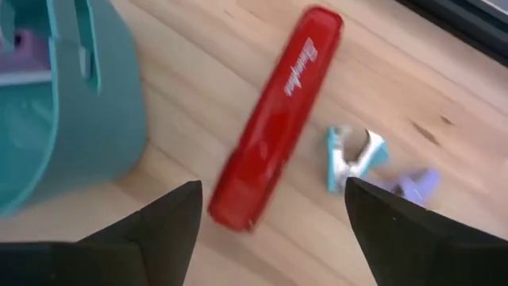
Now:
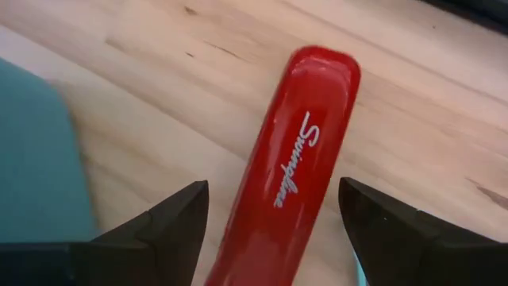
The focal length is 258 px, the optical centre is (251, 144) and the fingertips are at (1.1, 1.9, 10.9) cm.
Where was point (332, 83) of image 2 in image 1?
[326, 26]
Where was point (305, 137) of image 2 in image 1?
[310, 55]
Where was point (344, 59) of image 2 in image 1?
[333, 15]
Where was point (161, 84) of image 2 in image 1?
[204, 31]
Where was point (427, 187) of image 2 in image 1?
[380, 121]
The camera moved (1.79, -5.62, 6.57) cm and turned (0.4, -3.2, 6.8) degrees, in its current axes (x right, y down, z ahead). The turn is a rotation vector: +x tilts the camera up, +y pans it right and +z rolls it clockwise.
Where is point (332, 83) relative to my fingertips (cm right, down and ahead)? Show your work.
In image 1: (326, 26)
Lens distortion: small
Without the rotation = (326, 26) rotated by (-0.4, 3.2, -6.8) degrees = (327, 17)
Parallax in y = 17 − 83 = -66 px
Pixels from centre = 17 − 144 = -127 px
Depth = (focal length × move down − pixels from centre × move ahead) / parallax = (258 × (-5.62) − (-127) × 6.57) / (-66) = (-1449.96 − (-834.39)) / (-66) = -615.57 / (-66) = 9.3 cm
Right of the camera = (x − centre x) × depth / focal length = (332 − 251) × 9.3 / 258 = 2.9 cm
Down from the camera = (y − centre y) × depth / focal length = (83 − 144) × 9.3 / 258 = -2.2 cm
From the fingertips = (right, down, depth) − fingertips = (2.9, -2.2, 9.3) − (1.1, 1.9, 10.9) = (1.8, -4.1, -1.6) cm
Is that point where the fingertips would close? no
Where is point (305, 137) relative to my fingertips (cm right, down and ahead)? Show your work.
In image 1: (310, 55)
Lens distortion: small
Without the rotation = (310, 55) rotated by (-0.4, 3.2, -6.8) degrees = (314, 49)
Parallax in y = 49 − 137 = -88 px
Pixels from centre = 49 − 144 = -95 px
Depth = (focal length × move down − pixels from centre × move ahead) / parallax = (258 × (-5.62) − (-95) × 6.57) / (-88) = (-1449.96 − (-624.15)) / (-88) = -825.81 / (-88) = 9.4 cm
Right of the camera = (x − centre x) × depth / focal length = (305 − 251) × 9.4 / 258 = 2.0 cm
Down from the camera = (y − centre y) × depth / focal length = (137 − 144) × 9.4 / 258 = -0.3 cm
From the fingertips = (right, down, depth) − fingertips = (2.0, -0.3, 9.4) − (1.1, 1.9, 10.9) = (0.9, -2.2, -1.5) cm
Is that point where the fingertips would close? no
